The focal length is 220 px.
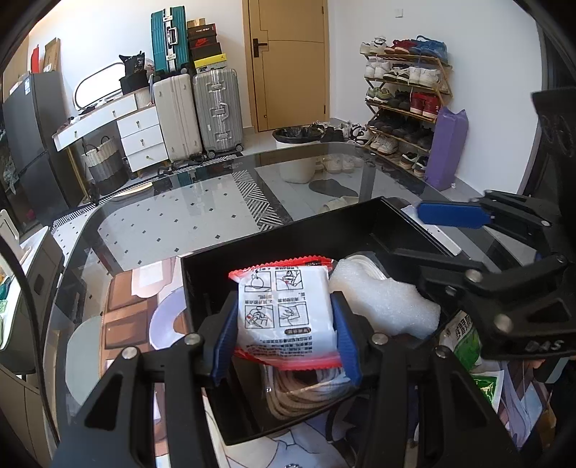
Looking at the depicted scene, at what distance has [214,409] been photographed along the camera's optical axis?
2.73 inches

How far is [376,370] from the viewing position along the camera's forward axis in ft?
0.207

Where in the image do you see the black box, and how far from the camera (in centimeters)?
[288, 248], 17.0 centimeters

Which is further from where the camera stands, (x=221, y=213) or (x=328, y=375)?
(x=221, y=213)

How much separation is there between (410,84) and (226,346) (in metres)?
1.604

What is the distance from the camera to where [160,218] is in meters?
0.317

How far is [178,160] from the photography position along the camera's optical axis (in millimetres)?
1572

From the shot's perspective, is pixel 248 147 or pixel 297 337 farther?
pixel 248 147

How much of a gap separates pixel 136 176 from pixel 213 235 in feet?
5.994

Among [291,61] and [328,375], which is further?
[291,61]

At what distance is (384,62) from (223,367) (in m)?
1.817

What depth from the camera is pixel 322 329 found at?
0.319 feet

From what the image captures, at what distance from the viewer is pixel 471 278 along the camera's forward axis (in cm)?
7.0

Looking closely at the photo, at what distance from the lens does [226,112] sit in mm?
1464

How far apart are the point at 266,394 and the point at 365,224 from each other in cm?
15.8

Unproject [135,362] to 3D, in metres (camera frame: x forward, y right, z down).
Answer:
(0.057, -0.055, 0.045)

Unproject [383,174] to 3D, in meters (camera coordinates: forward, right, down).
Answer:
(0.397, 0.192, -0.129)

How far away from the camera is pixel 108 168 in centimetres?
131.6

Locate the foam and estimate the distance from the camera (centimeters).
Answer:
(382,301), 14.0 centimeters

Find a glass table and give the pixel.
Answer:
[202,216]

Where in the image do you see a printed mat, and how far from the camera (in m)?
(126, 295), 0.195 m
